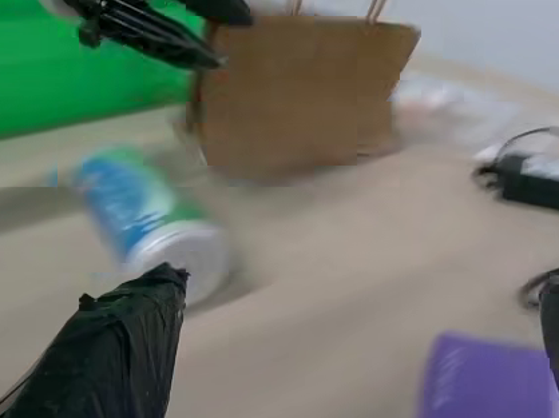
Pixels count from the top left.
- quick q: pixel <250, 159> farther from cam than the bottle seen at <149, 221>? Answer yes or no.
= Yes
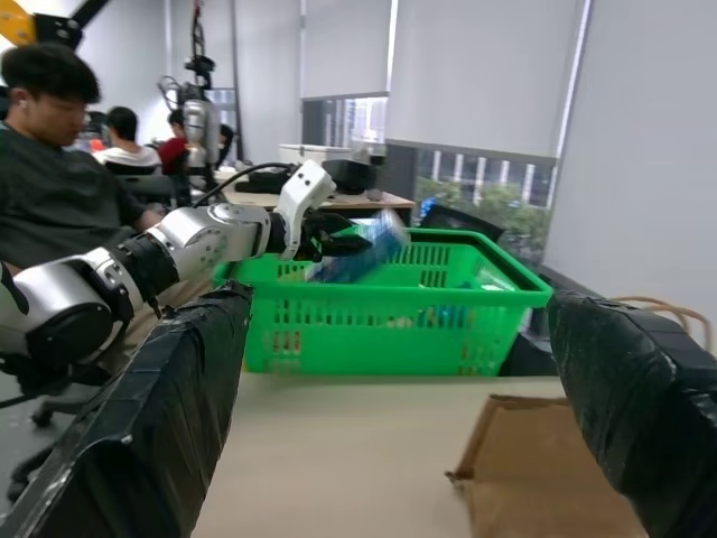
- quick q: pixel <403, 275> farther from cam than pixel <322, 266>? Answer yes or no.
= Yes
